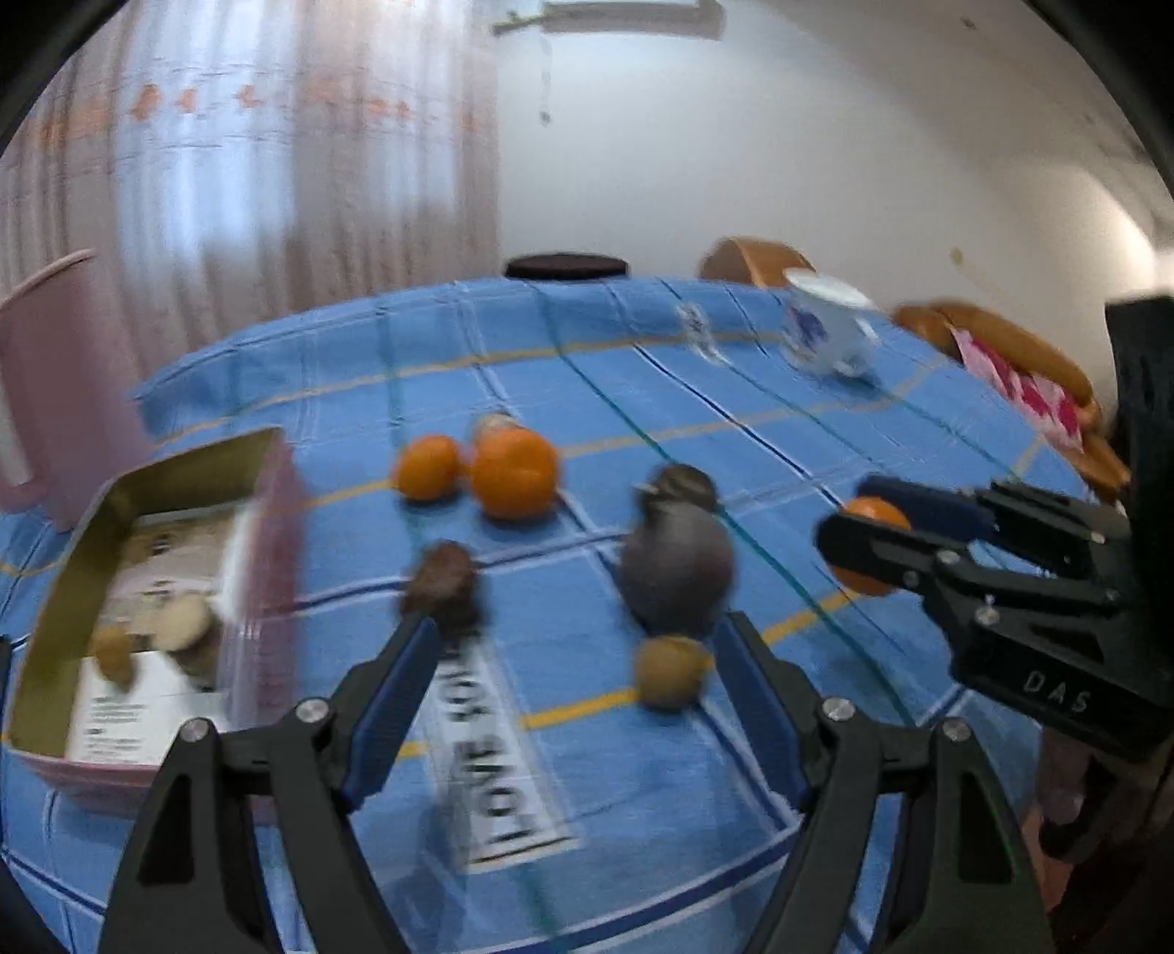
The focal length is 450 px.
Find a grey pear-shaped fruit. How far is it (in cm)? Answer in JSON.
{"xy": [679, 558], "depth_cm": 15.5}
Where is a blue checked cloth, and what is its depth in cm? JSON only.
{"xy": [679, 842], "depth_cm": 10.7}
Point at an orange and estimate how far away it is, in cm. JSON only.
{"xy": [430, 468], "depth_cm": 22.3}
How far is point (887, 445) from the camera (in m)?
0.303
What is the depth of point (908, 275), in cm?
195.7
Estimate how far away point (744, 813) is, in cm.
11.2
